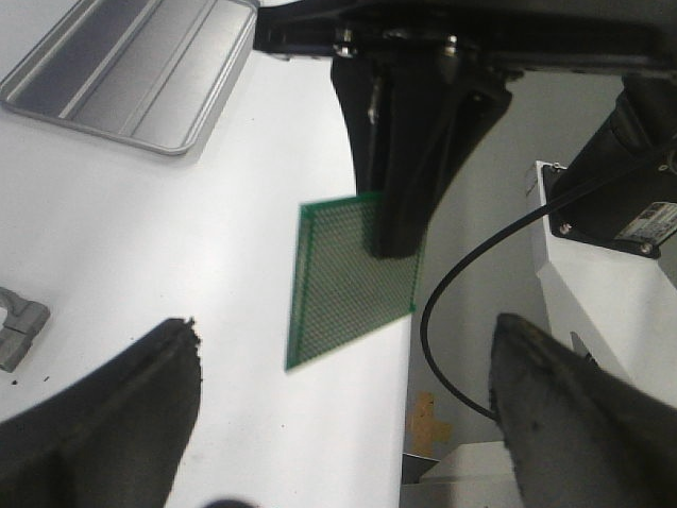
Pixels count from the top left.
Pixel (469, 29) is how far from the camera?
Answer:
Around 15.6 cm.
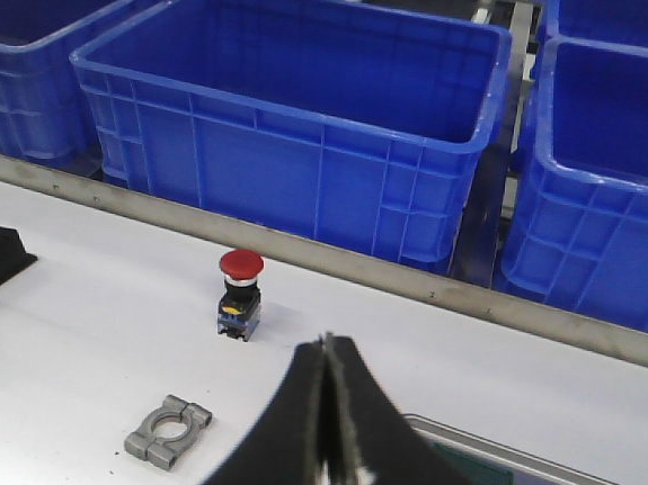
Pixel (212, 23) is how far from the camera?
Answer:
Around 79.1 cm.
